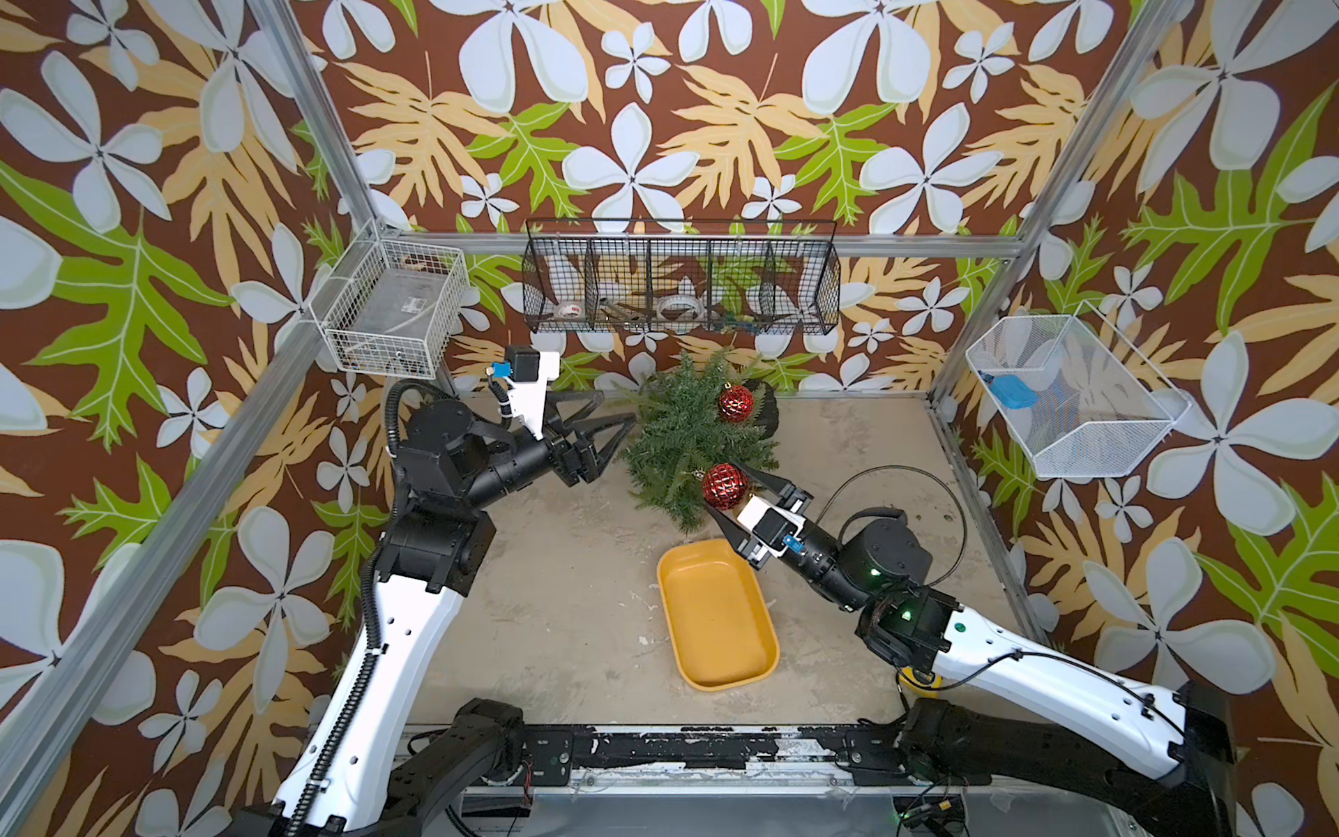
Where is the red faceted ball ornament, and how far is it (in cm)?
(736, 404), 72.5 cm
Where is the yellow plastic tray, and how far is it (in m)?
(702, 585), 0.916 m
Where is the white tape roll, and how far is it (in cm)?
(676, 305), 100.5 cm
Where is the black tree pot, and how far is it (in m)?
(769, 416), 1.110 m
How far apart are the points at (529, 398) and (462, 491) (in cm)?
11.1
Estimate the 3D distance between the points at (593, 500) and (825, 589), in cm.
59.6
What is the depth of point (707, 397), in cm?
74.5
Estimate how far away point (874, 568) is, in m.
0.47
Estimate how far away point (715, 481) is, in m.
0.58
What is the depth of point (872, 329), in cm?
113.1
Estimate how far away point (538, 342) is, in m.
1.16
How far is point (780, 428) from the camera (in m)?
1.13
